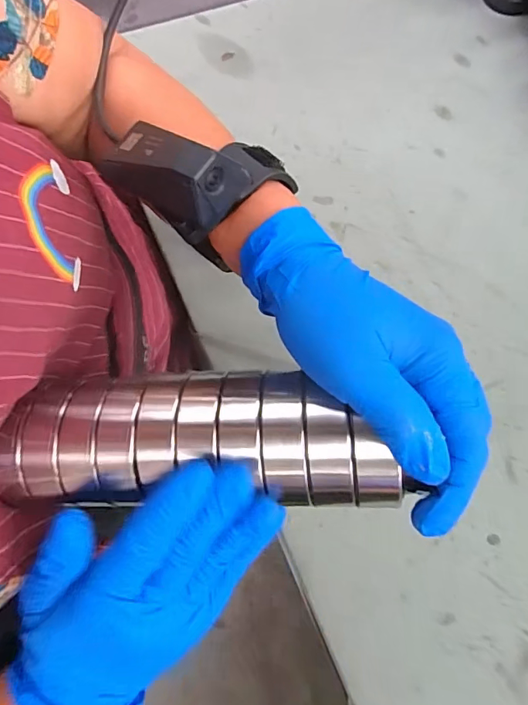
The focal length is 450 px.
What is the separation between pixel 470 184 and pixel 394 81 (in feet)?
0.505

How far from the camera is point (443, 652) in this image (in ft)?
1.129

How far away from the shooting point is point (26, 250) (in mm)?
188

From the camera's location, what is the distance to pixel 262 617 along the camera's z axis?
3.256 ft

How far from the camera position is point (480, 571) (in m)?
0.356

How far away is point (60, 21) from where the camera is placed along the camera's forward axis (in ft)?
0.684

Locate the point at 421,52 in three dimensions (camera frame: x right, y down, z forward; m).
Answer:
(0.187, -0.358, 0.490)

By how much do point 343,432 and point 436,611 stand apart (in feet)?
0.720

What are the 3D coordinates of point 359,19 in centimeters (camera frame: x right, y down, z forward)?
(11.7, -41.0, 50.1)

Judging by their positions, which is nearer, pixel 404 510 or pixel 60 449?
pixel 60 449

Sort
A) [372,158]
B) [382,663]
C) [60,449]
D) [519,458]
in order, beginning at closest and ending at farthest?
[60,449] → [382,663] → [519,458] → [372,158]

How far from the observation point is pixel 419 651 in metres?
0.343

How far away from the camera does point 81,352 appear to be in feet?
0.912

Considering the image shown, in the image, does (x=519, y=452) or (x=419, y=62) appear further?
(x=419, y=62)

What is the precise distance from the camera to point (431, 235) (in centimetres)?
42.2

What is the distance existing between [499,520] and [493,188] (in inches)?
12.26

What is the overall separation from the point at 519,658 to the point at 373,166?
0.420 m

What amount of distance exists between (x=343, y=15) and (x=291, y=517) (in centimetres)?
56.1

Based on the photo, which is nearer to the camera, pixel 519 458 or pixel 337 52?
pixel 519 458

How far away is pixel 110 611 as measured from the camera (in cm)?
21.4

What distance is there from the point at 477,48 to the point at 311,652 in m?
1.063

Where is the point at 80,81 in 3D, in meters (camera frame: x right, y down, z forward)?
(-0.101, -0.151, 0.230)

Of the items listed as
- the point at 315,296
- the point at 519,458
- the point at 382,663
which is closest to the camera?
the point at 315,296
